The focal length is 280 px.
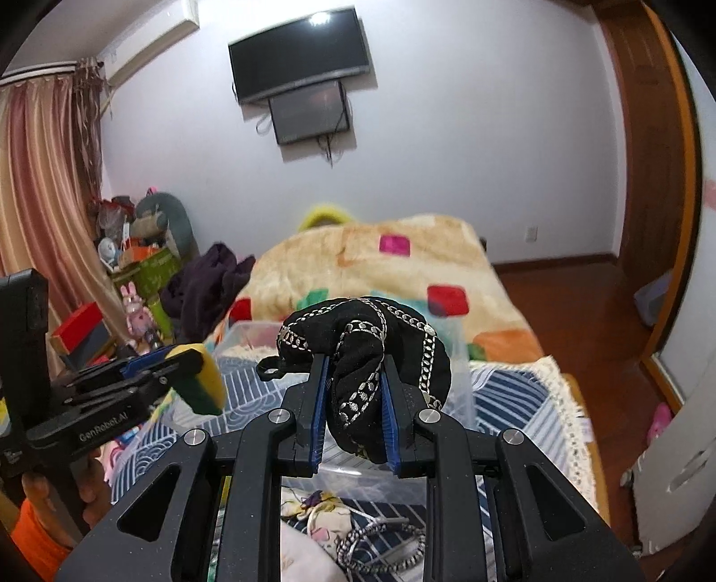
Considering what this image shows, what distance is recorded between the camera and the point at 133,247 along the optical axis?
1205 millimetres

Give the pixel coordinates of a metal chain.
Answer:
[381, 544]

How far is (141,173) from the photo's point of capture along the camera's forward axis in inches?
54.35

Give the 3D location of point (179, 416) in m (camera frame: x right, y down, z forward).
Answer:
(-0.213, 0.149, 0.275)

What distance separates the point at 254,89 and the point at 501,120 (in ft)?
4.39

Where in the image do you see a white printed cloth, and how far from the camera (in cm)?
[309,515], 15.6 cm

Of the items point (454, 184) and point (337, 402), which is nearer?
point (337, 402)

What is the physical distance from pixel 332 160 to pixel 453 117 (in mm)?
697

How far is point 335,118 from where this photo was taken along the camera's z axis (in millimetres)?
1163

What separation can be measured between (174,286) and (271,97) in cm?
105.6

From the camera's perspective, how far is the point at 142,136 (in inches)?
48.98

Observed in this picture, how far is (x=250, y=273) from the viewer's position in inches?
32.94

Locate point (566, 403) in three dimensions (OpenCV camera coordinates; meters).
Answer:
(0.219, 0.107, 0.201)

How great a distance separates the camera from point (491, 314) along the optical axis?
466mm

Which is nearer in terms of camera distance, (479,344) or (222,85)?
(479,344)

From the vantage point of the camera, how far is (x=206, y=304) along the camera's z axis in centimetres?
70.4

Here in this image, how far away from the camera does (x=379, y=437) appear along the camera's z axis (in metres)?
0.10

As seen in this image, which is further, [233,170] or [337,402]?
[233,170]

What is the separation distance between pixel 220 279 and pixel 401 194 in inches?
41.91
